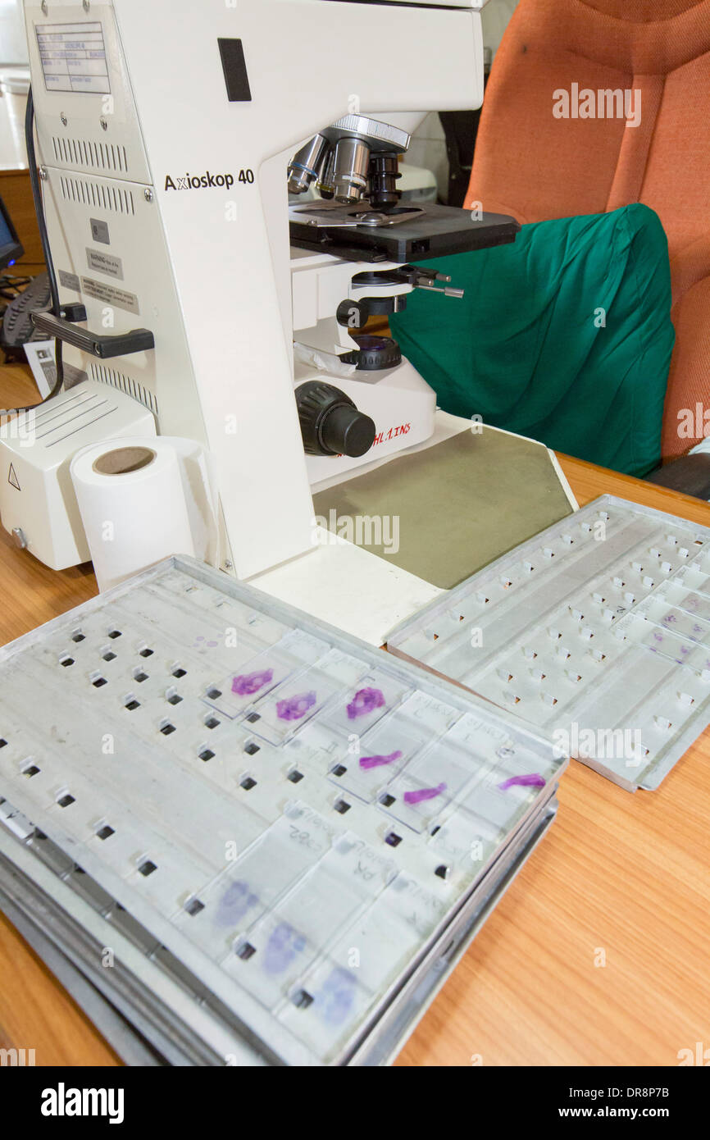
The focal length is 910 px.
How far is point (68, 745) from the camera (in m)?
0.507
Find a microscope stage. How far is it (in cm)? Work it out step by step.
Pixel: (408, 235)
Edge pixels: (292, 244), (517, 228)
Size in pixels = √((517 − 292)² + (244 − 228)²) = 226 px
Actual size ≈ 18.6 cm
Distance = focal length × actual size / size in pixels = 910 × 18.6 / 226 = 74.9 cm
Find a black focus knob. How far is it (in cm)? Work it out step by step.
Pixel: (332, 421)
Edge pixels: (297, 388), (365, 452)
Size in pixels = √((365 − 297)² + (452 − 388)²) = 93 px
Actual size ≈ 7.5 cm
Distance = focal length × actual size / size in pixels = 910 × 7.5 / 93 = 73.4 cm
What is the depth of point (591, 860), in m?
0.522
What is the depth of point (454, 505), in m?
0.814
